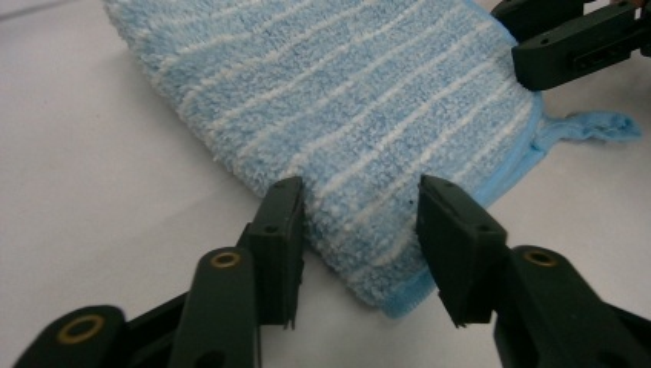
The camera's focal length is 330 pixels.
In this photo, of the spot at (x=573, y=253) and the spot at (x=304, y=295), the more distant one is the spot at (x=573, y=253).
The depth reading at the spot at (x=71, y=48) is 13cm.
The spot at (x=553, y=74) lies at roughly 14cm from the camera.
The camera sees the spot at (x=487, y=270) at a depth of 7cm.
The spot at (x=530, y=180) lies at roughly 15cm from the camera.
